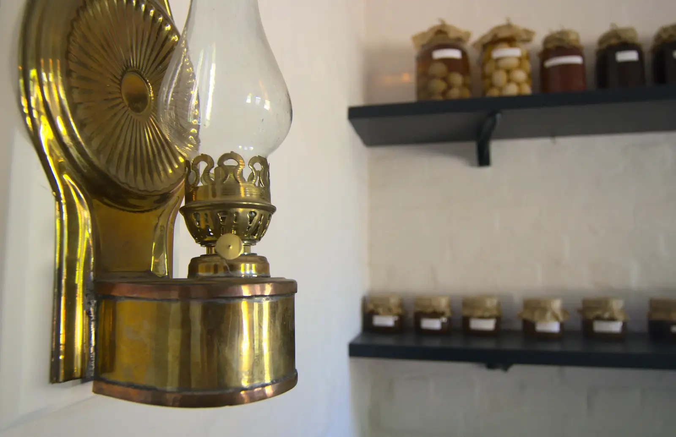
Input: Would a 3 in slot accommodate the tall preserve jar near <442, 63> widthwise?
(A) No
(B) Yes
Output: A
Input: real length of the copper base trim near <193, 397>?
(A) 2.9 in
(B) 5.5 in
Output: B
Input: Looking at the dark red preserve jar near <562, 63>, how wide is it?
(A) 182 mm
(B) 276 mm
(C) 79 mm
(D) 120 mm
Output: C
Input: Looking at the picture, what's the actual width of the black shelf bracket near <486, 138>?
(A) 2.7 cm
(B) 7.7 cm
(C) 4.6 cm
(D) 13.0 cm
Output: A
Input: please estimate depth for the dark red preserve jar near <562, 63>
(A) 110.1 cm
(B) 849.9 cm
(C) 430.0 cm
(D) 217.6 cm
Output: A
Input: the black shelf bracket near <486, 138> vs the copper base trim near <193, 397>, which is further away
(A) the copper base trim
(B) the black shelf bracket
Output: B
